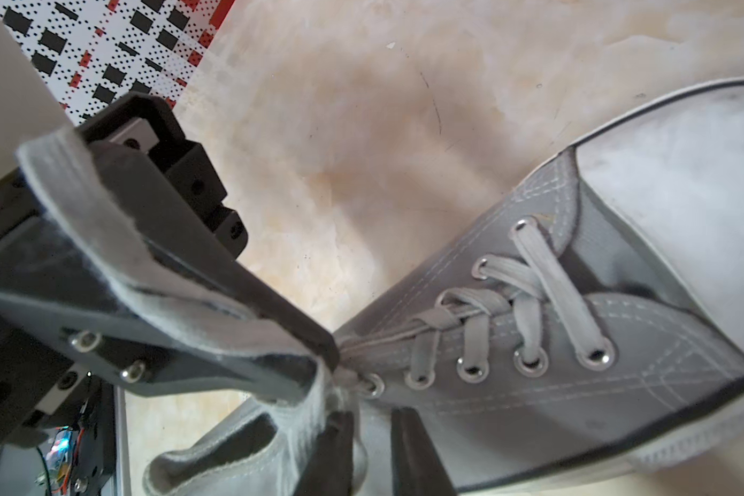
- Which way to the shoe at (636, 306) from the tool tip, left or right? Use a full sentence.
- To bring the tool in line with the shoe at (636, 306), nudge it right.
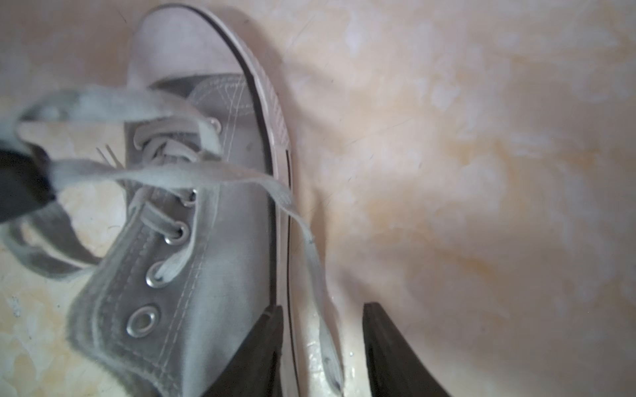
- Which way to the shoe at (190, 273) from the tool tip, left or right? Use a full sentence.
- To bring the tool in line with the shoe at (190, 273), nudge it left.
